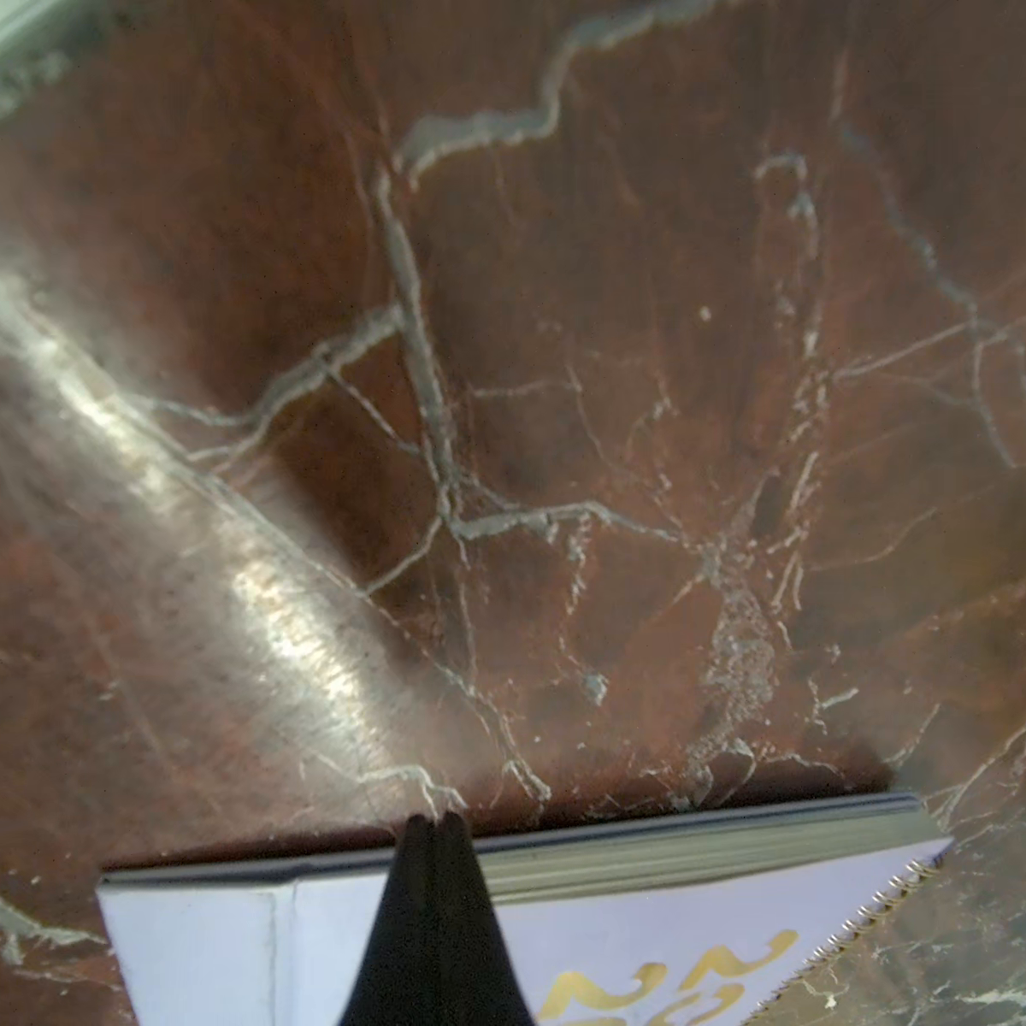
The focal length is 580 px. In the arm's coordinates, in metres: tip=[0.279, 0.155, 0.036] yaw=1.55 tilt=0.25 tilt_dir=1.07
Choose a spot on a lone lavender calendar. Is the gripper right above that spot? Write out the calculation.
Lone lavender calendar: pixel (633, 913)
Where the gripper would land: (409, 732)
Offset right in the picture ≈ 0.049 m
Offset up in the picture ≈ -0.056 m
Picture right, in the arm's axes = (cos(yaw), sin(yaw)) = (cos(1.55), sin(1.55)) = (0.021, 1.000)
Picture up, in the arm's axes = (-sin(yaw), cos(yaw)) = (-1.000, 0.021)
Move = offset right * picture right + offset up * picture up = 0.049 * (0.021, 1.000) + (-0.056) * (-1.000, 0.021) = (0.057, 0.048) m
Target = tip + move = (0.279, 0.155) + (0.057, 0.048) = (0.336, 0.203) m
Distance to move = sqrt(0.057^2 + 0.048^2) = 0.075 m
Lined up (within 0.02 m)? 0.075 >= 0.02, so no
